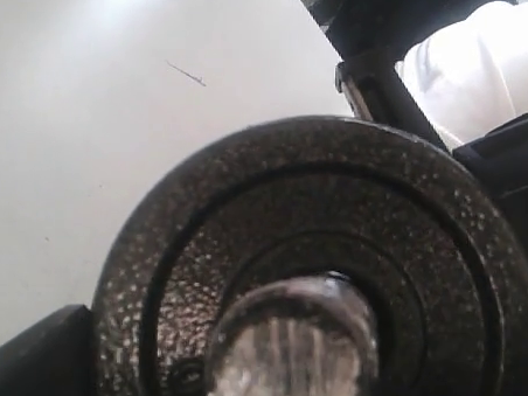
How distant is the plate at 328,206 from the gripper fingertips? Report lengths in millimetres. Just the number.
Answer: 30
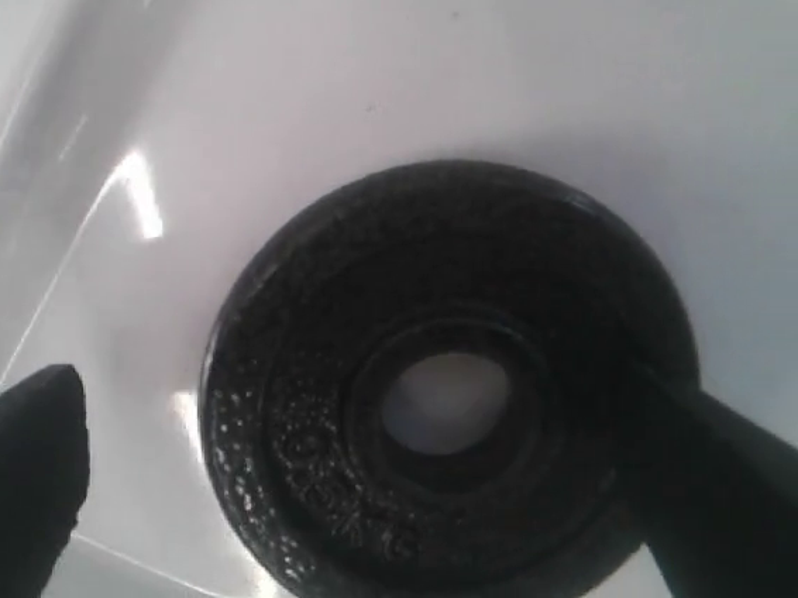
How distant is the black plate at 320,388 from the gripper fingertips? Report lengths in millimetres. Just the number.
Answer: 10
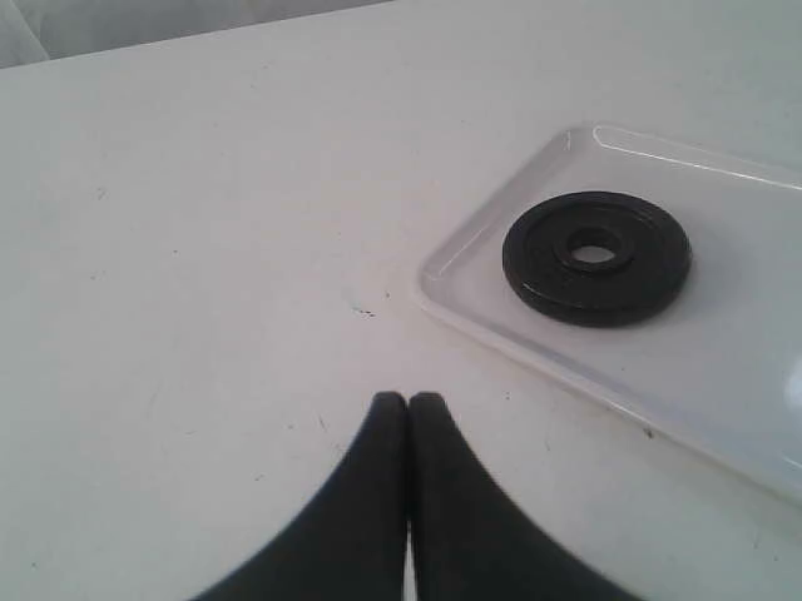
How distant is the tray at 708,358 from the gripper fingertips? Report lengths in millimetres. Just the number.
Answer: 203
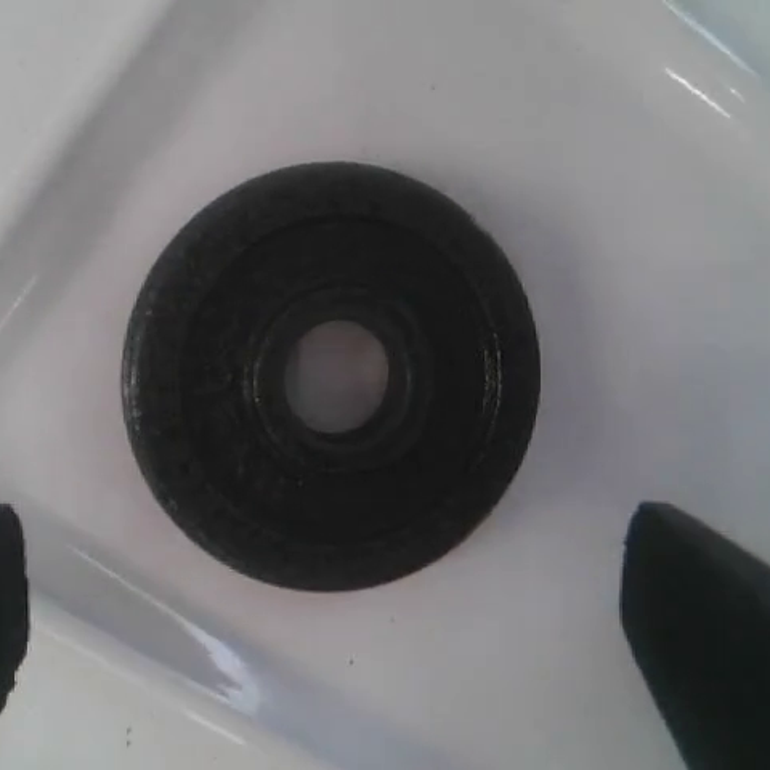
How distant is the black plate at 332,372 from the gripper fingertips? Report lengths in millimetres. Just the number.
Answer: 68
